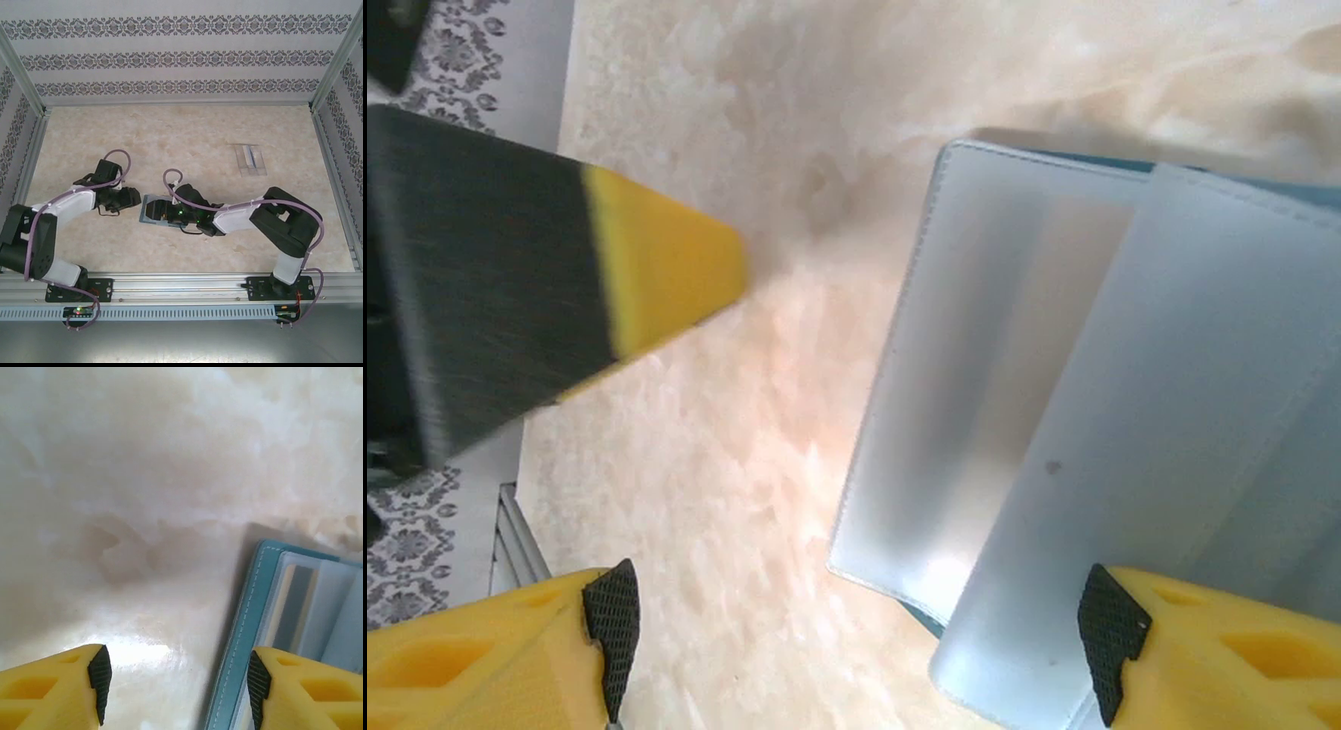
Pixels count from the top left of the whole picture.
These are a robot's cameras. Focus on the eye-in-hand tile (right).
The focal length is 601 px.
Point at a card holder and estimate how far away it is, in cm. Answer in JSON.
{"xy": [975, 381], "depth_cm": 12.3}
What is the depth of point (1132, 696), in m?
0.079
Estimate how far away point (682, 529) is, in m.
0.249
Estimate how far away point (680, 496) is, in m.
0.254
